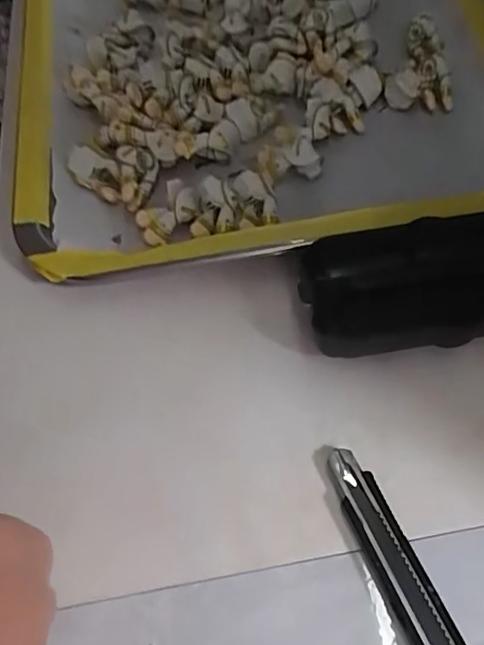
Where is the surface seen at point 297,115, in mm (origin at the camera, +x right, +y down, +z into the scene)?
(31, -104, 297)

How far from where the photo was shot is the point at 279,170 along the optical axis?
273 mm

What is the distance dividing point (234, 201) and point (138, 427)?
11.5 cm

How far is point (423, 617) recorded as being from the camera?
5.93 inches

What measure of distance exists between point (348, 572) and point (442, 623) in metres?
0.035

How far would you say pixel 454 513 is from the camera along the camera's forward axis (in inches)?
6.89

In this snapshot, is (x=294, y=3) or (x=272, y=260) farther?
(x=294, y=3)

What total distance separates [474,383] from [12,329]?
0.198m

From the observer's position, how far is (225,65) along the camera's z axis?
0.319 m

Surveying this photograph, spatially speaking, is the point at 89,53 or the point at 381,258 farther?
the point at 89,53

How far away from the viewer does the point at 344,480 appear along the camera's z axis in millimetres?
183

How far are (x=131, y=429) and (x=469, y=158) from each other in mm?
224

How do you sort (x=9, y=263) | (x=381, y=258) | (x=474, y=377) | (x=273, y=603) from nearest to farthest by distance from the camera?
(x=273, y=603) < (x=474, y=377) < (x=381, y=258) < (x=9, y=263)

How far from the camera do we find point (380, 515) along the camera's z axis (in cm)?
17.3

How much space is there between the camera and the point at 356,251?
0.743 ft

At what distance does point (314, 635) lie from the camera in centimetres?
15.8

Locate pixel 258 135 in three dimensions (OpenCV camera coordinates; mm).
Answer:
(11, -94, 297)

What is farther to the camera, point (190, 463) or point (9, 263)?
point (9, 263)

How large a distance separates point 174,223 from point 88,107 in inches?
3.96

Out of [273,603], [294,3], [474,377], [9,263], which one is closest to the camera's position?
[273,603]

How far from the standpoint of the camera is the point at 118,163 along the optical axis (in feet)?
0.909

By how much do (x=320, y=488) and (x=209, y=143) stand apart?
180mm

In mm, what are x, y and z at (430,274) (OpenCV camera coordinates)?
(83, -20, 230)
